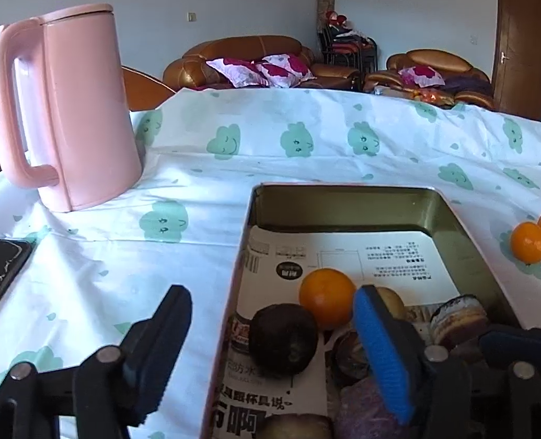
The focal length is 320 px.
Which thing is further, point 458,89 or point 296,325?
point 458,89

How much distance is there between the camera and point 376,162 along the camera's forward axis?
1.239 feet

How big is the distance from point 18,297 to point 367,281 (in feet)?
0.881

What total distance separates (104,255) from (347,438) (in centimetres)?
22.1

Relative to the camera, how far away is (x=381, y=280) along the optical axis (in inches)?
8.46

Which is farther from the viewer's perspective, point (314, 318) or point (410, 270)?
point (410, 270)

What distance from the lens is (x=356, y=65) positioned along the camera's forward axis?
12.179 feet

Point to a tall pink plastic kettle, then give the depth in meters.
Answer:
(72, 104), 0.259 meters

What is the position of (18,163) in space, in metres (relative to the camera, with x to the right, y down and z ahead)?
(-0.226, -0.048, 0.217)

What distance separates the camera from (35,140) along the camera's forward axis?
25.7 cm

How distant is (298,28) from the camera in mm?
3748

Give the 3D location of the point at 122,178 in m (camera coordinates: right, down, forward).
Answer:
(-0.167, -0.045, 0.331)

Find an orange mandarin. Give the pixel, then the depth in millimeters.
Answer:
(326,298), 168 millimeters

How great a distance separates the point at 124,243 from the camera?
24.8 centimetres

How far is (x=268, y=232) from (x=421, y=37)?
4489 mm

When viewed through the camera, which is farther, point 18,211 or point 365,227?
point 18,211

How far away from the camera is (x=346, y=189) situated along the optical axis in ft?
0.793

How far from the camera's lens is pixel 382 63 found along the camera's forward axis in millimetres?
3927

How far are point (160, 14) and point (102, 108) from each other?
2.626 metres

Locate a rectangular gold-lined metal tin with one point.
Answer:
(349, 200)
